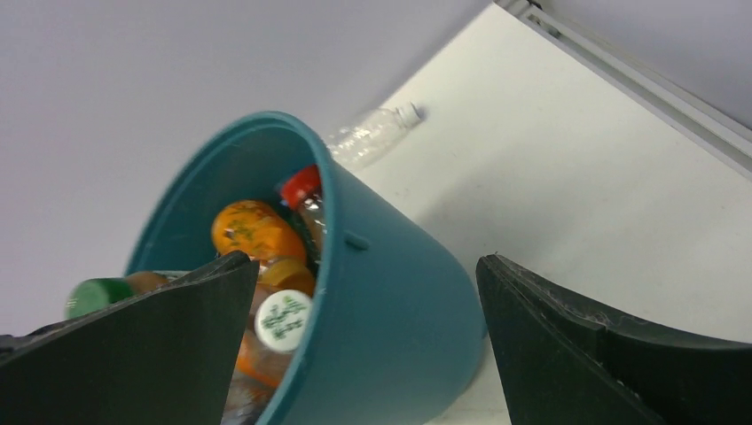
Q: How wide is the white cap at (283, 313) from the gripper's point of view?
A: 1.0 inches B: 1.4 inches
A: A: 1.0 inches
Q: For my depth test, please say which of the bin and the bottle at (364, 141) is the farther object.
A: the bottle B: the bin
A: A: the bottle
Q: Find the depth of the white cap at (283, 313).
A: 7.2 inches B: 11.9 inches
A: A: 7.2 inches
